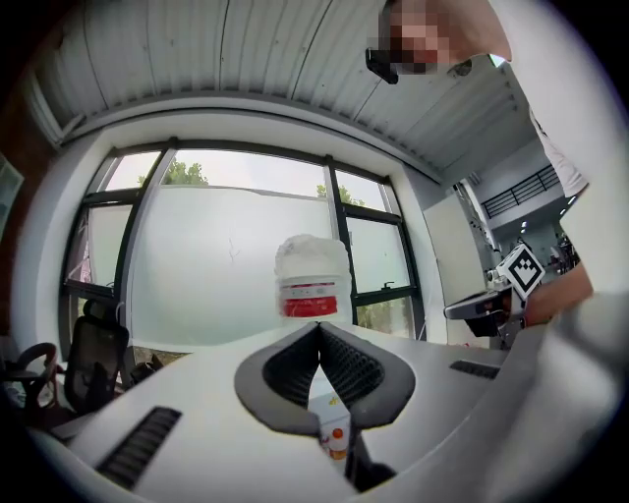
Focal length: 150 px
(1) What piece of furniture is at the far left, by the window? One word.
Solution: Chair
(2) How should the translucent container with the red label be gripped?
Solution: Gently, around its sides
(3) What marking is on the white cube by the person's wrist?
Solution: A black-and-white square marker pattern
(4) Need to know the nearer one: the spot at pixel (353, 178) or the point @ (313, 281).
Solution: the point @ (313, 281)
